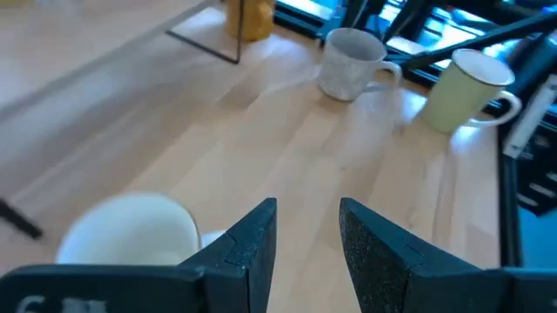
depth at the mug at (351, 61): 46 cm
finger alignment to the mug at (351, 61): Right 10 cm and up 5 cm
